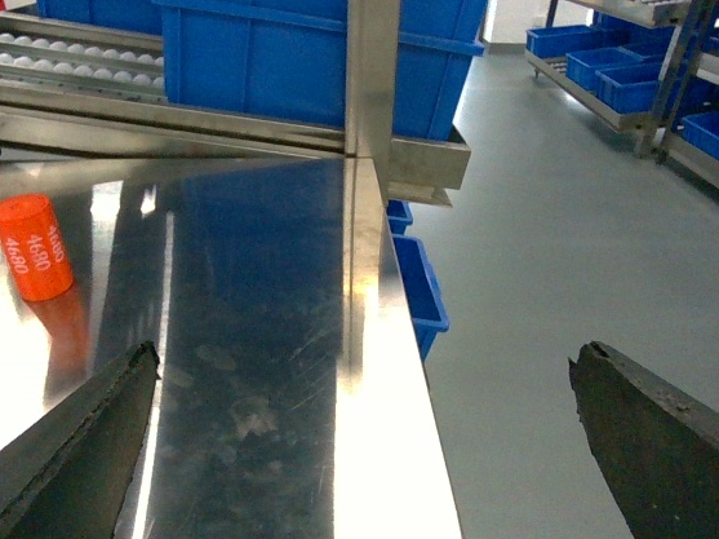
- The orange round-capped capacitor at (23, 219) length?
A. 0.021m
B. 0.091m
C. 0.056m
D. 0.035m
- B
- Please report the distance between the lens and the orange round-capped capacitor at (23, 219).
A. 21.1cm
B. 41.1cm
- B
